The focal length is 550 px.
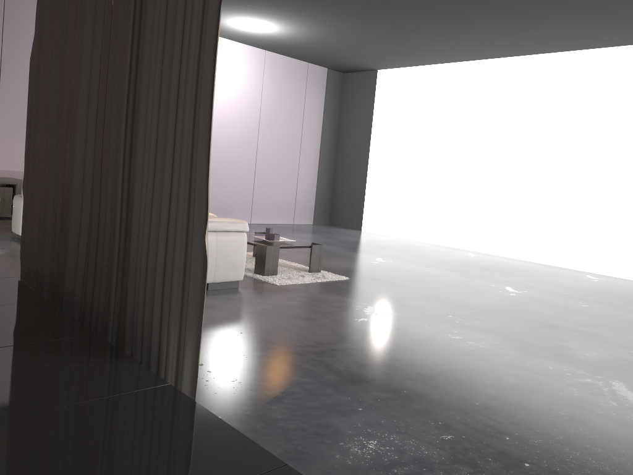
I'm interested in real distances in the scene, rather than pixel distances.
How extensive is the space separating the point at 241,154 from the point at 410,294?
5.30 m

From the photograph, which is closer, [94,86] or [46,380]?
[46,380]

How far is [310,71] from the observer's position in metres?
10.1

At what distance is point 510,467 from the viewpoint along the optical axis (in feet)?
6.15

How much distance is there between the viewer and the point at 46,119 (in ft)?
9.39

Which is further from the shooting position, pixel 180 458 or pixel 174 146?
pixel 174 146

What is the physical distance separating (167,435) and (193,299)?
1.80 feet

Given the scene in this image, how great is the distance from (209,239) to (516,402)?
240 centimetres

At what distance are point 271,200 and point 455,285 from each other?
5.06 metres

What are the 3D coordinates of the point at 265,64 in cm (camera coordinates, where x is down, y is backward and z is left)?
(-251, -942, 88)

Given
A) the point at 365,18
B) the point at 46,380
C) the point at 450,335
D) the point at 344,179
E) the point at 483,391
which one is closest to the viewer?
the point at 46,380

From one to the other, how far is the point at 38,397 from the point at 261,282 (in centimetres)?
320

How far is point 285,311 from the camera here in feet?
12.2

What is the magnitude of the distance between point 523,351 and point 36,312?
265 cm

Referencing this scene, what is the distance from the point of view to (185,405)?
1435mm

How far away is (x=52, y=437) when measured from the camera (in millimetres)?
1209

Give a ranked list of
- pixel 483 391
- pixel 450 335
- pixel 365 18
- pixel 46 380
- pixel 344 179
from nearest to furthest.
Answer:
pixel 46 380 → pixel 483 391 → pixel 450 335 → pixel 365 18 → pixel 344 179

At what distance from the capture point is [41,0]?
2944 mm

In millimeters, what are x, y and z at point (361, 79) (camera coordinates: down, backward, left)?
(-2493, -10429, -865)

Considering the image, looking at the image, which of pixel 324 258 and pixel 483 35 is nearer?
pixel 324 258

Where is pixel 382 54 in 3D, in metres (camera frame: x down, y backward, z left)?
(-2.53, -8.86, -1.07)

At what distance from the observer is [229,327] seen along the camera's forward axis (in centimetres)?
322

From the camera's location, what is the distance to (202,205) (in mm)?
1744
